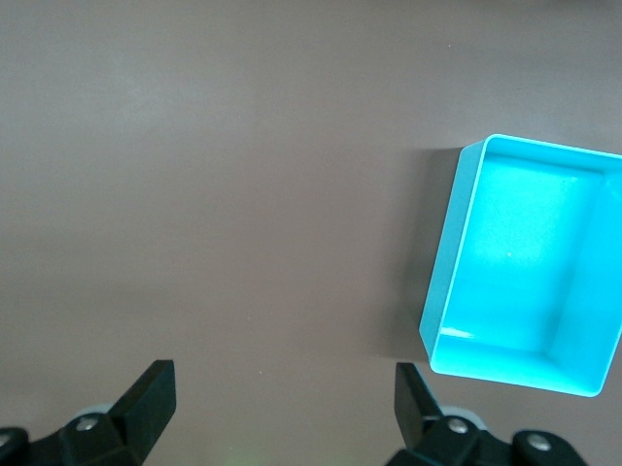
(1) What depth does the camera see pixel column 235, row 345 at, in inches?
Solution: 24.0 inches
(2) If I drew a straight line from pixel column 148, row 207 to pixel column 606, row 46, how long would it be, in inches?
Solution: 27.6 inches
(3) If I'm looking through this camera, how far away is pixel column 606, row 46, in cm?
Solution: 52.3 centimeters
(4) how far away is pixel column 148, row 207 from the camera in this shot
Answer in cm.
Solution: 57.0 centimeters
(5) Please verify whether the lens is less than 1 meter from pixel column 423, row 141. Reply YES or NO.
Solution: YES
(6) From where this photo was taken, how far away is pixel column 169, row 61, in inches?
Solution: 20.9 inches
